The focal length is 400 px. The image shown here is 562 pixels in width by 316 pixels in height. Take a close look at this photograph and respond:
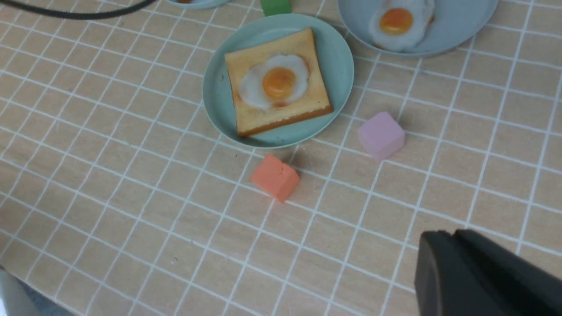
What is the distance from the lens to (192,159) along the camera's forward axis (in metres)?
0.480

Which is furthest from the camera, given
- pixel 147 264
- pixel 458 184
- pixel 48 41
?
pixel 48 41

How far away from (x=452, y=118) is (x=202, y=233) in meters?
0.301

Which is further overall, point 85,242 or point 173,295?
point 85,242

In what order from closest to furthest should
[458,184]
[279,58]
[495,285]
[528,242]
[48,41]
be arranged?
[495,285], [528,242], [458,184], [279,58], [48,41]

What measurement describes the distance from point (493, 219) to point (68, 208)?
48.0 centimetres

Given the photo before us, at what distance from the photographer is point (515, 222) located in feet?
1.247

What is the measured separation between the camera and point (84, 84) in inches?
22.11

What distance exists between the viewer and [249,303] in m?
0.404

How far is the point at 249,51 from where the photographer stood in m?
0.496

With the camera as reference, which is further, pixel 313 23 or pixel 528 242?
pixel 313 23

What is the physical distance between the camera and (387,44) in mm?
473

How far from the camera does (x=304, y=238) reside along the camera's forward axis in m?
0.417

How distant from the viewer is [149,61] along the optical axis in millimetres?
552

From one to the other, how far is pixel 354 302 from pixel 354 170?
5.37 inches

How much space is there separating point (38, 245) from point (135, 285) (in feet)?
0.479

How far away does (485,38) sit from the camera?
46.0 cm

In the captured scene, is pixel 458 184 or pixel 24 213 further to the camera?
pixel 24 213

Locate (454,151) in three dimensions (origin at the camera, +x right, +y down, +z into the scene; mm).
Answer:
(172, -15, 418)

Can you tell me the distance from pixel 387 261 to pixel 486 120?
0.184 m

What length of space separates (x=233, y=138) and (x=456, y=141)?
0.243m

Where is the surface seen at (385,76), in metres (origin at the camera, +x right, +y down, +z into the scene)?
(0.113, -0.105, 0.468)

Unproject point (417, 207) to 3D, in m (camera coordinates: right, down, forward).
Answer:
(0.130, 0.043, 0.404)
